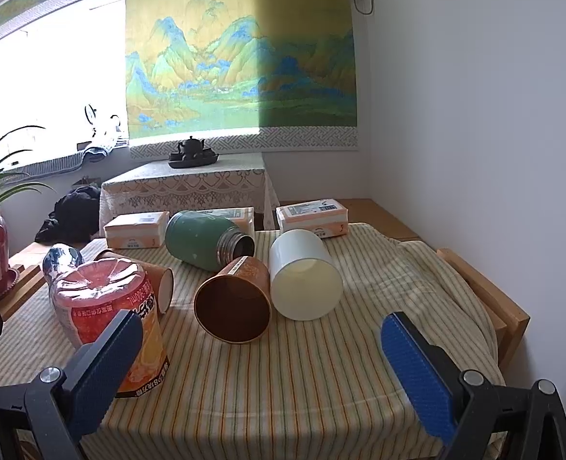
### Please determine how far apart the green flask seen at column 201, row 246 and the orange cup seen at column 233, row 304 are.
4.8 inches

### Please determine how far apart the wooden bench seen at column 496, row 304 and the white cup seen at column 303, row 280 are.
11.6 inches

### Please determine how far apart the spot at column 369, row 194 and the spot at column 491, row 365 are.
72.2 inches

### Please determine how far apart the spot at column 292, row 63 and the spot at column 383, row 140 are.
28.7 inches

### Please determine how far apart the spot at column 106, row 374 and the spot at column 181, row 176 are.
45.1 inches

